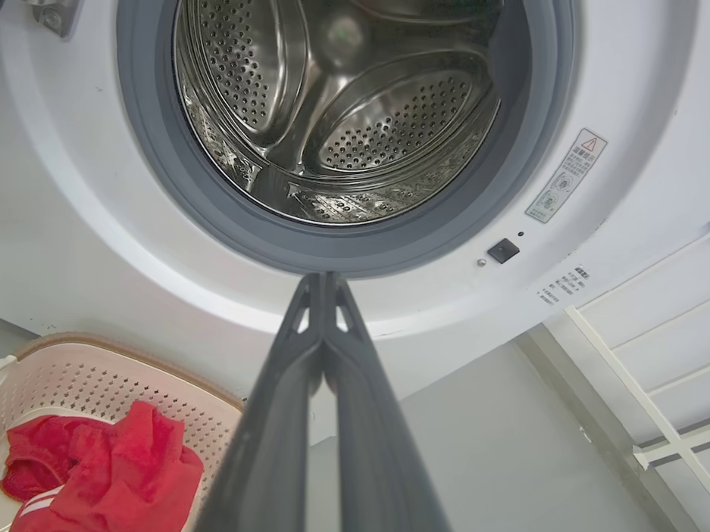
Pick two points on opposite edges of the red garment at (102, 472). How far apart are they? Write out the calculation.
True size ≈ 20.2 cm
Edge pixels: (6, 474), (201, 471)
Size in the image = √((201 - 6)² + (474 - 471)²) = 195 px
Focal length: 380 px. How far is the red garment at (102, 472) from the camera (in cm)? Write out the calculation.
Depth = focal length · true size / size in the image = 380 · 20.2 / 195 = 39.4 cm
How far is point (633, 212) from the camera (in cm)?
30.5
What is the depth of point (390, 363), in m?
0.456
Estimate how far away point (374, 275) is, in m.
0.387
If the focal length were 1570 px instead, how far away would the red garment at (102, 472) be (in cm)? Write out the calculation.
Depth = focal length · true size / size in the image = 1570 · 20.2 / 195 = 162.6 cm
